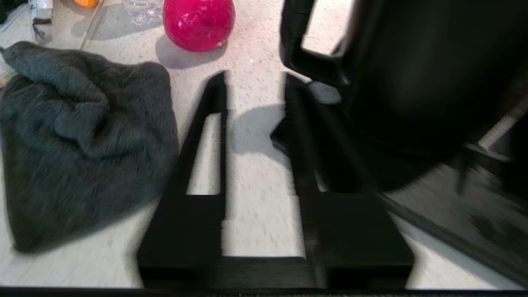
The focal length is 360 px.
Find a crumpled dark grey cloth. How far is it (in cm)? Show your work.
Position in the image: (85, 135)
Edge pixels: (0, 151), (177, 129)
Span in the image = sqrt((177 - 0)^2 + (151 - 129)^2) = 178 px
True span ≈ 17.0 cm
Depth = focal length * true span / span in the image = 360 * 17.0 / 178 = 34.4 cm
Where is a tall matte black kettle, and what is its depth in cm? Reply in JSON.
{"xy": [435, 24], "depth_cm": 23.2}
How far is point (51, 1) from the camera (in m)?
0.45
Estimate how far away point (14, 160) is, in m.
0.34
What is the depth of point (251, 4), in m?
0.47
